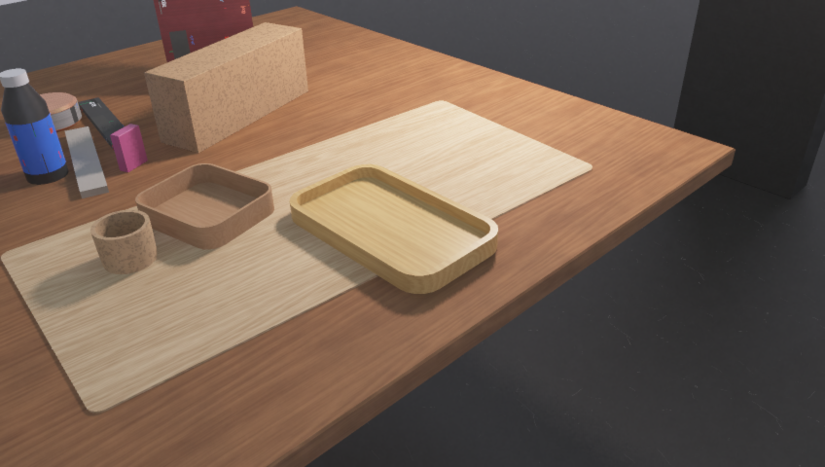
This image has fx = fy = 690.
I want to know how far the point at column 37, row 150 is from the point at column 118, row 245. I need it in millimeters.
271 mm.

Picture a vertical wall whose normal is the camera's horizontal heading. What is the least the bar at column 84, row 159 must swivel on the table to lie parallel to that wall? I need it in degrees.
62°.

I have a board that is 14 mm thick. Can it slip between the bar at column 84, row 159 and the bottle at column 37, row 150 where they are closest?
No.

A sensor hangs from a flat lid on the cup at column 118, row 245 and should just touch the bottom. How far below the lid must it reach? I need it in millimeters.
37 mm.

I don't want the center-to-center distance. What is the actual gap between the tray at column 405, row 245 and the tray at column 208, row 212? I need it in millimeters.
24 mm.

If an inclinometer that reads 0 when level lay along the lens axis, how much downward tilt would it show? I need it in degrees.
33°.

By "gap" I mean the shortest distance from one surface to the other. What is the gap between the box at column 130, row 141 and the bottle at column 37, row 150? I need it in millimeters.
69 mm.

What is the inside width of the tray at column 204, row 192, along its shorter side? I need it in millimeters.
109 mm.

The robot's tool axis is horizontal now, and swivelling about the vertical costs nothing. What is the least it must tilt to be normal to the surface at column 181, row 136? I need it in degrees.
0°.

